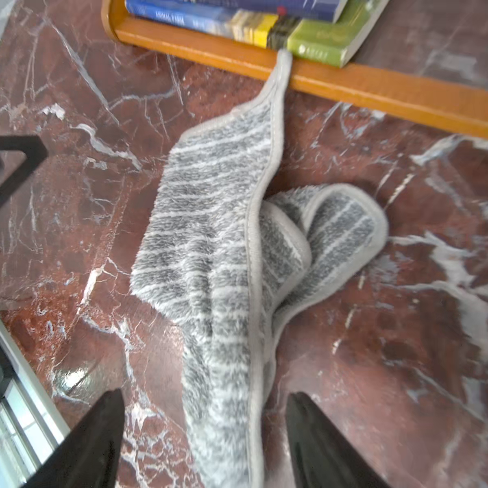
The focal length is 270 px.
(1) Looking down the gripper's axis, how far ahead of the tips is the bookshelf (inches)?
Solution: ~3.2 inches
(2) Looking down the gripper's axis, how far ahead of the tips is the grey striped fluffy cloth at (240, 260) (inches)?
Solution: ~2.9 inches
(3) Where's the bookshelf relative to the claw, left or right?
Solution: right
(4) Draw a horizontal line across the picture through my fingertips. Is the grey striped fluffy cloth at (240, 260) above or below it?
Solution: above
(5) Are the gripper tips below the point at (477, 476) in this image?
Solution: no
